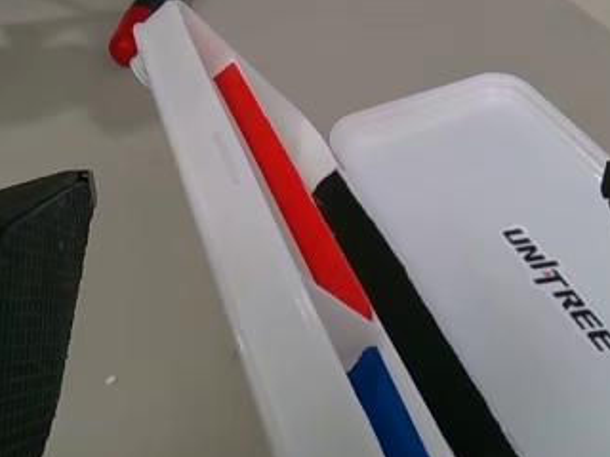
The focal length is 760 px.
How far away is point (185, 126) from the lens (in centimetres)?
19.4

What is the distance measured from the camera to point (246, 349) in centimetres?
14.6

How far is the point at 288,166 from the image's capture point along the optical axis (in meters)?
0.206

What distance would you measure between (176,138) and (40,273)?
11.3cm

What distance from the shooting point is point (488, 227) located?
278mm

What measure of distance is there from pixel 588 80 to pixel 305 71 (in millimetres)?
146

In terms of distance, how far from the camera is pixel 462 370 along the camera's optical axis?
0.723ft

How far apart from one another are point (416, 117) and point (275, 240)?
180mm

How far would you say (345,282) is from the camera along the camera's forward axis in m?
0.180

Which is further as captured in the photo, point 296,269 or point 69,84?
point 69,84

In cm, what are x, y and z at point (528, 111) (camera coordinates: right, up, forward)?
(10.1, 5.3, 33.9)

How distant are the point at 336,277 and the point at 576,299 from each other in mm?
111

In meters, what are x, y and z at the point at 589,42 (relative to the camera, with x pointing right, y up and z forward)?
(0.160, 0.104, 0.415)

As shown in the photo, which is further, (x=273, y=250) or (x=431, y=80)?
(x=431, y=80)

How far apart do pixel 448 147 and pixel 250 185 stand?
161 millimetres

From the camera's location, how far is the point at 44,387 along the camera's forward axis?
0.083 metres

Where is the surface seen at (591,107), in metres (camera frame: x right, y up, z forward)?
(0.140, 0.059, 0.364)

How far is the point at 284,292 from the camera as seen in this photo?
0.153 m

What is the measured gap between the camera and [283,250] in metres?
0.161

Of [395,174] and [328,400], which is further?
[395,174]

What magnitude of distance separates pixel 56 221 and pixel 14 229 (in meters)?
0.012
